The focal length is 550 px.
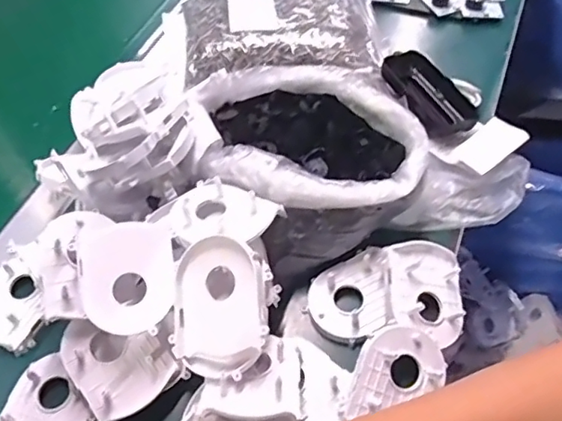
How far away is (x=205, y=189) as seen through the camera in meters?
0.427

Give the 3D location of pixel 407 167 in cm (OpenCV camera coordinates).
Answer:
(10.2, -3.5, 44.1)

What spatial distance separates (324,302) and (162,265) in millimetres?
132

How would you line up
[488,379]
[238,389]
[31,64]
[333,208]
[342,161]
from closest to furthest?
[488,379] < [238,389] < [333,208] < [342,161] < [31,64]

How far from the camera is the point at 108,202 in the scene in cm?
44.9

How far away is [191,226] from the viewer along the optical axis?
406 millimetres

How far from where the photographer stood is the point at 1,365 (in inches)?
17.72

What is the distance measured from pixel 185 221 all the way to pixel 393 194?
16.0 centimetres

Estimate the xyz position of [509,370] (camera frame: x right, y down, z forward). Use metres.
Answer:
(0.122, 0.086, 0.293)

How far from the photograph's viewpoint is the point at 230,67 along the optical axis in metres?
0.562

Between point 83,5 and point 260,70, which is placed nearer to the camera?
point 260,70

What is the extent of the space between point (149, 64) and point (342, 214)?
11.69 inches

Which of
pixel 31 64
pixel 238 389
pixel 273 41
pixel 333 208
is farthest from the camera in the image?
pixel 31 64

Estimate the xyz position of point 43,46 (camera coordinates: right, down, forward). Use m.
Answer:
(-0.399, -0.276, 0.918)

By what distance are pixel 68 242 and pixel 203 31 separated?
282 mm

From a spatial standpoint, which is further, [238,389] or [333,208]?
[333,208]

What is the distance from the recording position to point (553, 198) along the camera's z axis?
702mm

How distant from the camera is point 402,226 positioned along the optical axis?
1.559ft

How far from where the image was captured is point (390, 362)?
387mm

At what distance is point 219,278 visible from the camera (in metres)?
0.380

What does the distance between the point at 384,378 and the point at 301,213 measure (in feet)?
0.444

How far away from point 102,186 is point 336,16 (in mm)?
327

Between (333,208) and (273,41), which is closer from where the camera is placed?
(333,208)
